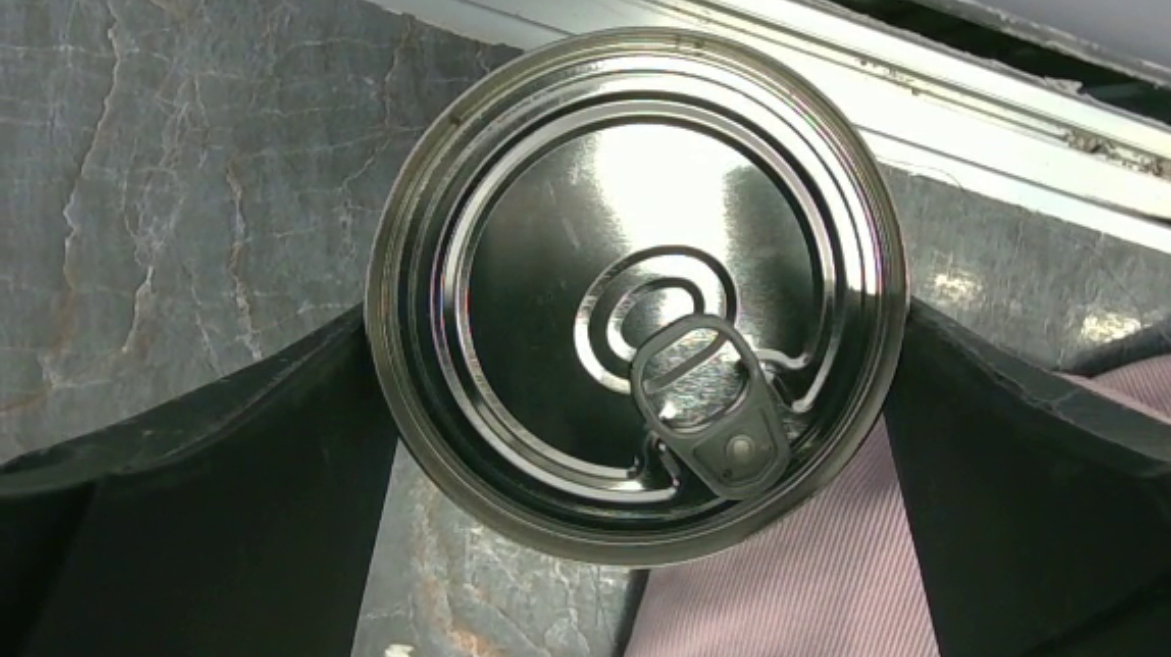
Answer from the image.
1. Exceeds 17 cm in width: the silver can at x=637, y=278? (yes/no)
No
2. Tell me how far into the scene the silver can at x=637, y=278 sits, measured from the camera.
12.3 cm
3. Give me the depth of the pink cloth at x=804, y=621.
20.5 cm
